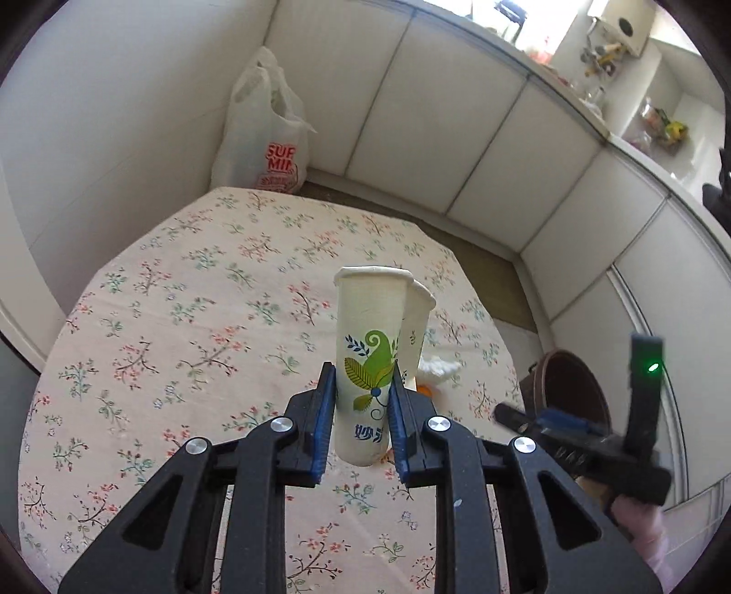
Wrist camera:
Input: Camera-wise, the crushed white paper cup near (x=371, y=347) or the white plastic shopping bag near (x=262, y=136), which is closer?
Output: The crushed white paper cup.
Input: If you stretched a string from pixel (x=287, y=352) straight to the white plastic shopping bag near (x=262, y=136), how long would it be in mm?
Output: 626 mm.
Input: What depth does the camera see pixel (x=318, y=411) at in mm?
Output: 82 mm.
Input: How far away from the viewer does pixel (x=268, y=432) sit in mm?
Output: 71 mm.
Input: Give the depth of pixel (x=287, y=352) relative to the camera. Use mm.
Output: 282 mm.
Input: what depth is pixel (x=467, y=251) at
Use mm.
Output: 1060 mm.
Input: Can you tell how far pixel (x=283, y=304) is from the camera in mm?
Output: 316 mm.
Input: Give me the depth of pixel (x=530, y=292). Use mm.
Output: 1000 mm.
